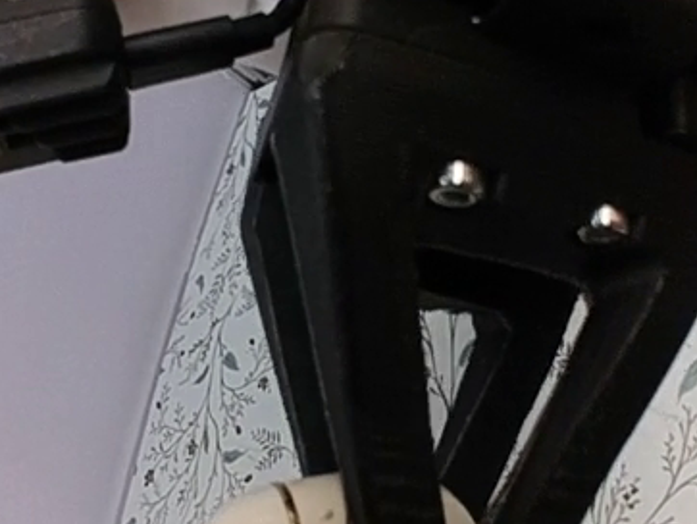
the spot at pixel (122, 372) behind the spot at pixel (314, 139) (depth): 62cm
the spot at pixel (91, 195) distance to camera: 69cm
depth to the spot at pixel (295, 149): 8cm
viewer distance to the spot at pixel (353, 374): 7cm
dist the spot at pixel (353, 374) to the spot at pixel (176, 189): 74cm
